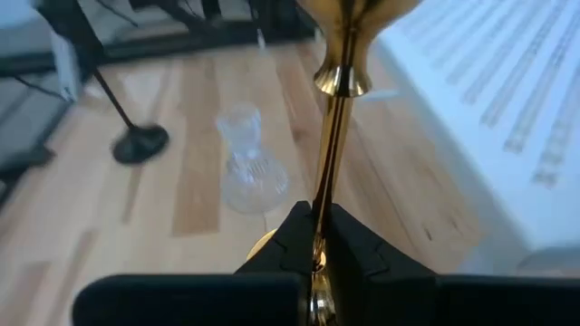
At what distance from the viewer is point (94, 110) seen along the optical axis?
439mm

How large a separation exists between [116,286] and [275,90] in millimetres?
424

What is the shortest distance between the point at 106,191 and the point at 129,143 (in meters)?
0.063

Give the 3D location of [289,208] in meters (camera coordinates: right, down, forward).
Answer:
(-0.002, 0.041, 0.286)

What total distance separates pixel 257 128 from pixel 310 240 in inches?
7.37

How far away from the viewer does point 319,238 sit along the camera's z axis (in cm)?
9.0

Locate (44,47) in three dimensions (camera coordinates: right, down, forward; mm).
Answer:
(-482, -231, 570)

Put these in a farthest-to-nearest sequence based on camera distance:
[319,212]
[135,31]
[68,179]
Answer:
[135,31]
[68,179]
[319,212]

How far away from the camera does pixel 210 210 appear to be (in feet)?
0.955

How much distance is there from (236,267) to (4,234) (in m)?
0.242

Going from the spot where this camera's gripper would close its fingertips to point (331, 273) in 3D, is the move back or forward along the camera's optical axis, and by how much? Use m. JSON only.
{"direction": "back", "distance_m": 0.026}

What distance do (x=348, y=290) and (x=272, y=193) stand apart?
0.233 meters

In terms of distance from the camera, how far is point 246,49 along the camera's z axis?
0.546 metres

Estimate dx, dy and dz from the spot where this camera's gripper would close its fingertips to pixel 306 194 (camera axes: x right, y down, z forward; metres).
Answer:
(0.004, 0.010, 0.188)

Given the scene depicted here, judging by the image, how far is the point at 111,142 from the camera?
380 mm

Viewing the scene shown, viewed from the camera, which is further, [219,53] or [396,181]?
[219,53]

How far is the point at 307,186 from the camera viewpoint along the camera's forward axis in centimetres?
30.4

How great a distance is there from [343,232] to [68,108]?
527mm

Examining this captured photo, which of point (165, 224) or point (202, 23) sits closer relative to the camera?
point (165, 224)

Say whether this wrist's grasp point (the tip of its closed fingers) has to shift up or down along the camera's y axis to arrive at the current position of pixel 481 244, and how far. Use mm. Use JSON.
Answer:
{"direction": "down", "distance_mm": 48}

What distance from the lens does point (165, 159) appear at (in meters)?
0.348

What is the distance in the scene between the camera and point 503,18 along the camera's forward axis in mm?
181

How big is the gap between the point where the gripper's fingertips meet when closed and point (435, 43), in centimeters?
12.5

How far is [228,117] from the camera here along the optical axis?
0.247m

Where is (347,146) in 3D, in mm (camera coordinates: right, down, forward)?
(64, -23, 341)

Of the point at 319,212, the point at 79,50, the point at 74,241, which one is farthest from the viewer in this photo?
the point at 79,50

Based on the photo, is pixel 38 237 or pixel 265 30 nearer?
pixel 38 237
